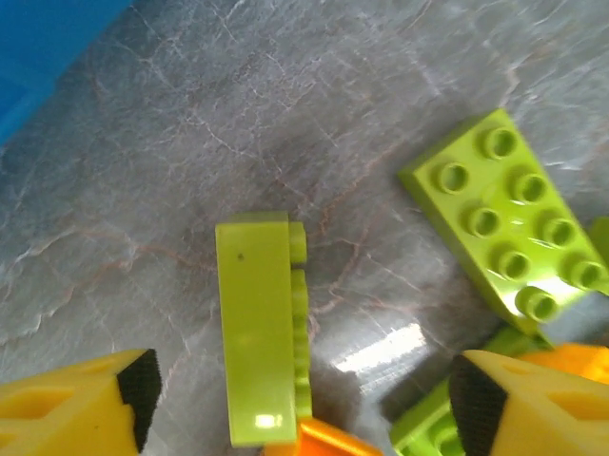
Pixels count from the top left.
Working left-to-right across the frame, which of the lime green brick at (485, 192) and the orange curved brick at (320, 439) gets handled last, the lime green brick at (485, 192) or the orange curved brick at (320, 439)?
the lime green brick
Starting your eye at the orange curved brick at (320, 439) in the image and moving it to the lime green brick at (485, 192), does your gaze move left or right?
right
